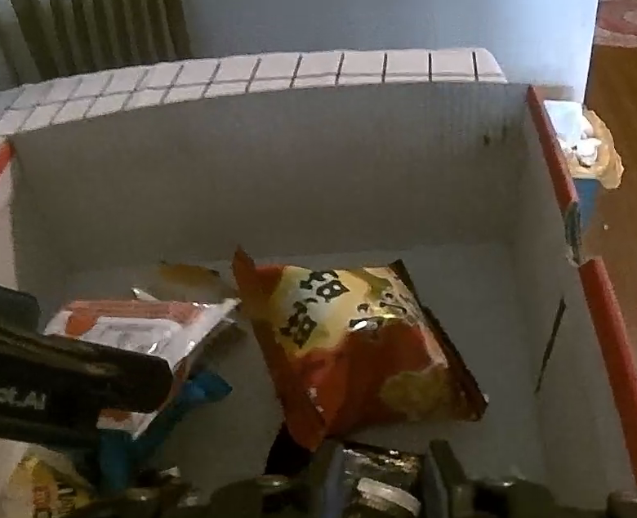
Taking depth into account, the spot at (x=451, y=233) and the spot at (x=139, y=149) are 0.17 meters apart.
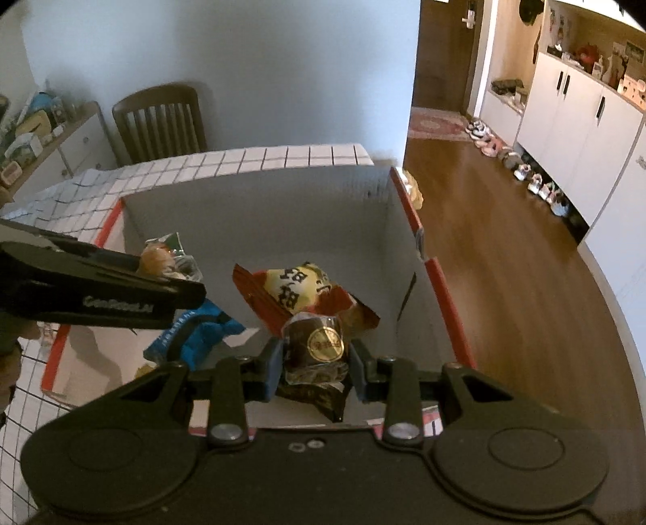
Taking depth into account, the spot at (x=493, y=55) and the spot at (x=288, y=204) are 2.79 meters apart.
